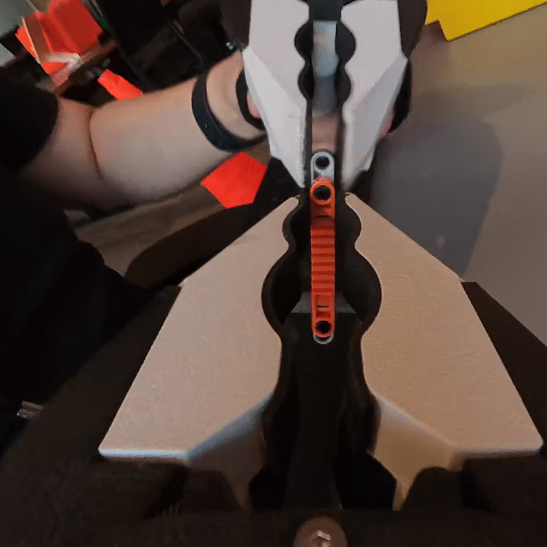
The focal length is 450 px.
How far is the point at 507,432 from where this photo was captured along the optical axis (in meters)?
0.065

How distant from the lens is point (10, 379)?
0.849ft

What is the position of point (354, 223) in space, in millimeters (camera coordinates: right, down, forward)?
(22, -14, 115)

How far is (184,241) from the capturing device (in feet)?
1.971

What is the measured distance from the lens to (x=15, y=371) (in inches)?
10.32

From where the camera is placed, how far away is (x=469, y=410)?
6.8cm

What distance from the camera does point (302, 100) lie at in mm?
152

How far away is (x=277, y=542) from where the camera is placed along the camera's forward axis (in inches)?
2.12

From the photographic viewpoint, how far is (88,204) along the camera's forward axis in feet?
1.400

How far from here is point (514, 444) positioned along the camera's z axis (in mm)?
63
